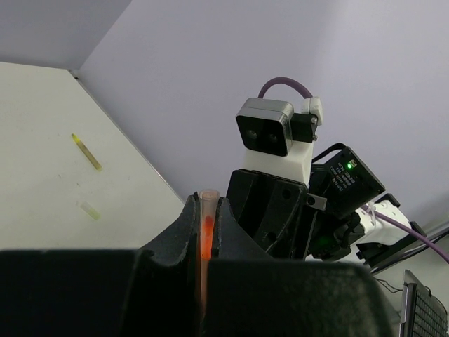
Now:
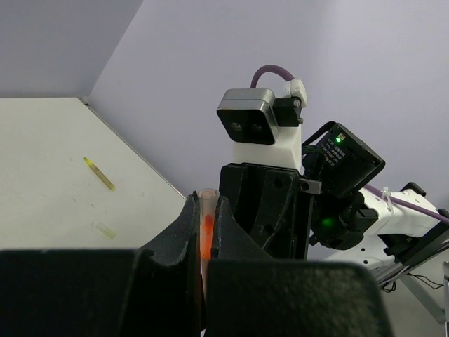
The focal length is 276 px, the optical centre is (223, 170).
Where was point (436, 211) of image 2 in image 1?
[409, 225]
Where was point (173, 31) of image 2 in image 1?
[176, 15]
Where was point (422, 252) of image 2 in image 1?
[391, 259]
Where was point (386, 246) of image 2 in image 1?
[358, 250]
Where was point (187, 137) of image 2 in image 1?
[178, 126]
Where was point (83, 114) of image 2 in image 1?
[72, 88]
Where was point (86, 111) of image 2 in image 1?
[76, 85]
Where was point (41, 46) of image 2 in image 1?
[37, 10]
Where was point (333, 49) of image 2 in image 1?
[332, 58]
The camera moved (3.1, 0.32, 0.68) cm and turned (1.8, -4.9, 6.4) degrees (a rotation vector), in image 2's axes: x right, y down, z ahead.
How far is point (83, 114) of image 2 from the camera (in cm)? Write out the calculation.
In image 1: (72, 88)
Lens distortion: small
Corrected for the turn = (72, 88) rotated by (-1.8, 4.9, -6.4) degrees = (95, 116)
Shift in x = 95 - 83 = 12 px
Pixels from centre = 95 - 223 = -128 px
Depth = (focal length × move right - pixels from centre × move ahead) / shift = (276 × 3.1 - (-128) × 0.68) / 12 = (855.6 - (-87.04)) / 12 = 942.64 / 12 = 78.6 cm
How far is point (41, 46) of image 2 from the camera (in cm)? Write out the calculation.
In image 1: (37, 10)
Lens distortion: small
Corrected for the turn = (37, 10) rotated by (-1.8, 4.9, -6.4) degrees = (57, 48)
Shift in x = 57 - 41 = 16 px
Pixels from centre = 57 - 223 = -166 px
Depth = (focal length × move right - pixels from centre × move ahead) / shift = (276 × 3.1 - (-166) × 0.68) / 16 = (855.6 - (-112.88)) / 16 = 968.48 / 16 = 60.5 cm
